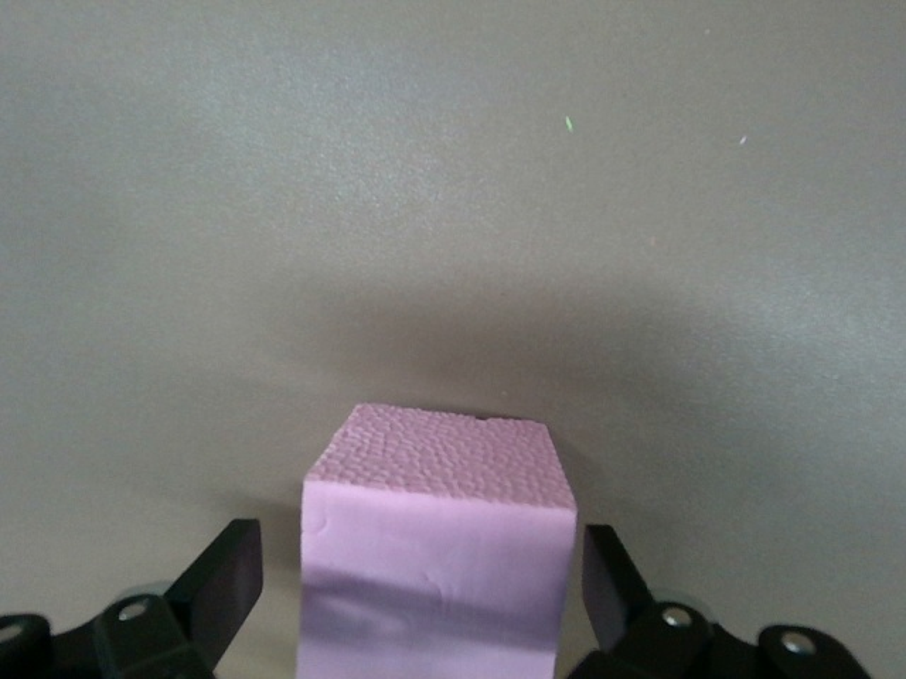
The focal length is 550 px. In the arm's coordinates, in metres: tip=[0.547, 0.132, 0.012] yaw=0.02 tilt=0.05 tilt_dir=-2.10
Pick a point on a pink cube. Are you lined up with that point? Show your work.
Pink cube: pixel (440, 553)
Spot straight below the gripper: (423, 552)
Offset right in the image ≈ 0.007 m
Offset up in the image ≈ 0.021 m
Image right, in the arm's axes = (cos(yaw), sin(yaw)) = (cos(0.02), sin(0.02)) = (1.000, 0.020)
Image up, in the arm's axes = (-sin(yaw), cos(yaw)) = (-0.020, 1.000)
Move = offset right × image right + offset up × image up = 0.007 × (1.000, 0.020) + 0.021 × (-0.020, 1.000) = (0.007, 0.021) m
Target = tip + move = (0.547, 0.132) + (0.007, 0.021) = (0.554, 0.153) m
Length of the move = √(0.007² + 0.021²) = 0.022 m
Lined up (within 0.02 m)? 0.022 ≥ 0.02, so no
